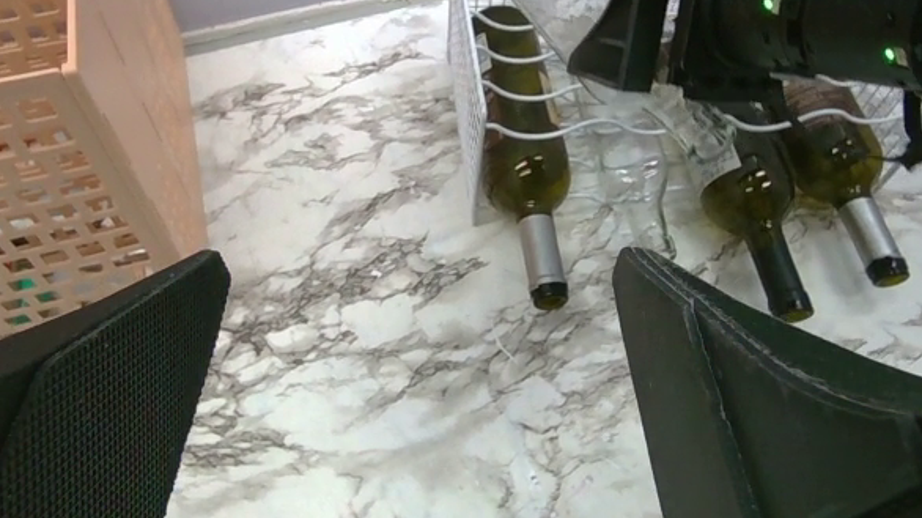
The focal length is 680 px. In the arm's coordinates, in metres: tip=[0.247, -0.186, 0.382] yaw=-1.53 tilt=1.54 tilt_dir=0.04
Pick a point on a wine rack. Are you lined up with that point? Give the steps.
Wine rack: pixel (471, 106)
Spot straight below the gripper: below the image
Error right in the image ≈ 0.039 m
Error up in the image ≈ 0.318 m
Image right, in the arm's axes = (cos(yaw), sin(yaw)) = (cos(-1.53), sin(-1.53)) = (0.041, -0.999)
Image up, in the arm's axes = (-sin(yaw), cos(yaw)) = (0.999, 0.041)
Move = error right * image right + error up * image up = 0.039 * (0.041, -0.999) + 0.318 * (0.999, 0.041) = (0.319, -0.026) m
New position = tip + move = (0.247, -0.186) + (0.319, -0.026) = (0.566, -0.212) m
Distance to move = sqrt(0.319^2 + (-0.026)^2) = 0.320 m
Lined up (within 0.02 m)? 0.320 >= 0.02, so no
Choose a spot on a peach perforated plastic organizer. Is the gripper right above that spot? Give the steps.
Peach perforated plastic organizer: pixel (49, 92)
Spot straight below the gripper: below the image
Error right in the image ≈ -0.175 m
Error up in the image ≈ 0.150 m
Image right, in the arm's axes = (cos(yaw), sin(yaw)) = (cos(-1.53), sin(-1.53)) = (0.041, -0.999)
Image up, in the arm's axes = (-sin(yaw), cos(yaw)) = (0.999, 0.041)
Move = error right * image right + error up * image up = -0.175 * (0.041, -0.999) + 0.150 * (0.999, 0.041) = (0.143, 0.181) m
New position = tip + move = (0.247, -0.186) + (0.143, 0.181) = (0.390, -0.005) m
Distance to move = sqrt(0.143^2 + 0.181^2) = 0.231 m
Lined up (within 0.02 m)? 0.231 >= 0.02, so no
